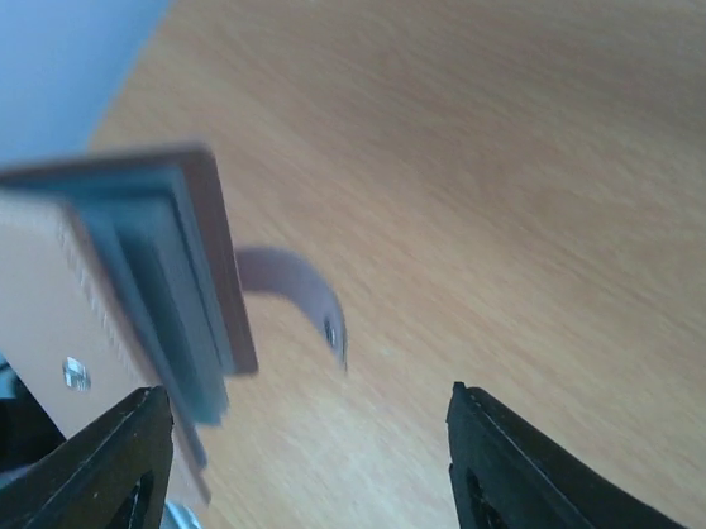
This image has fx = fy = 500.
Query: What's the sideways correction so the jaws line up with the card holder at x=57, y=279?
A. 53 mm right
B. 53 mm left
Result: B. 53 mm left
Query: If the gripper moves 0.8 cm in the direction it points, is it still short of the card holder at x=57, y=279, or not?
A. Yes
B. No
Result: A. Yes
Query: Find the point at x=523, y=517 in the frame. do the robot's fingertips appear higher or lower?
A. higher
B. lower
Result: A. higher
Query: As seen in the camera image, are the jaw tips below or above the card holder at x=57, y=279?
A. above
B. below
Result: B. below
